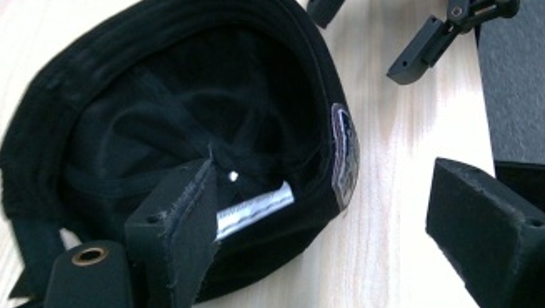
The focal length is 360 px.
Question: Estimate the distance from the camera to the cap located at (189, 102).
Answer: 25.1 cm

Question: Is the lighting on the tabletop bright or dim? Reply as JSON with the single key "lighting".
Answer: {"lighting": "bright"}

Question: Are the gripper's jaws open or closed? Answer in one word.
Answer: Open

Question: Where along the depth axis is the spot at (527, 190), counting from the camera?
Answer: 36.6 cm

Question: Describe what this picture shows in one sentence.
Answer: A black cap lies with its inside showing on a light wood-grain table, with dark gripper jaws in the foreground and another black mechanical device near the top right.

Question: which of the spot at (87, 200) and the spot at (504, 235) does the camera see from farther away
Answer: The spot at (87, 200)

